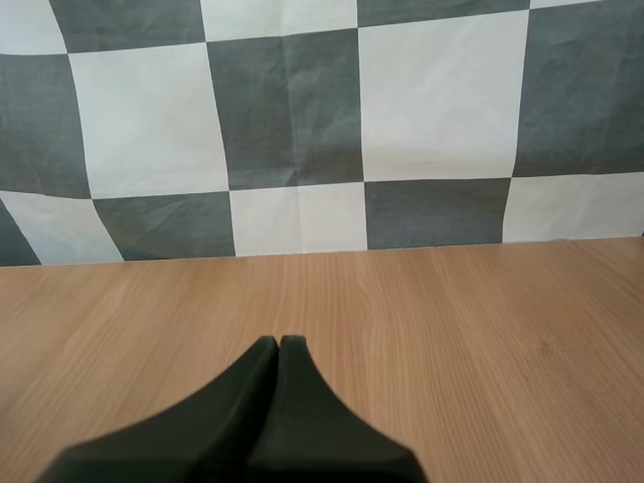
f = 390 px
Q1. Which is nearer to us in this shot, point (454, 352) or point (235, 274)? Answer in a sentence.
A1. Pretty sure it's point (454, 352).

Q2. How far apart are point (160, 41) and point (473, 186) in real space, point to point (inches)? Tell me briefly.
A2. Estimated: 14.3 in.

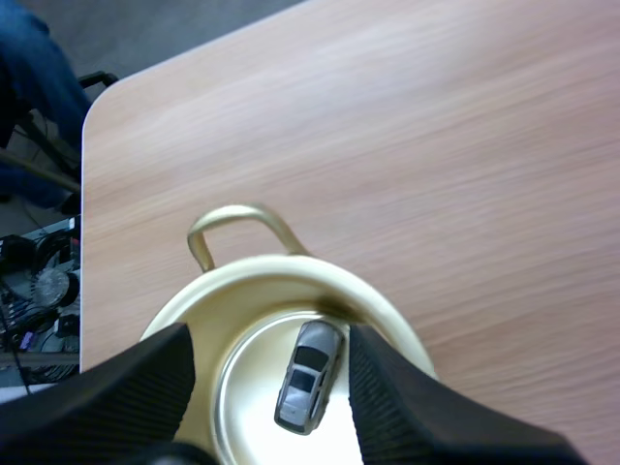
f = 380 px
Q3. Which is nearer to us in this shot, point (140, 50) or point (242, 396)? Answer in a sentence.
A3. Pretty sure it's point (242, 396).

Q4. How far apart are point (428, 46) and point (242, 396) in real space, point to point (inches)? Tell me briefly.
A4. Estimated: 10.9 in.

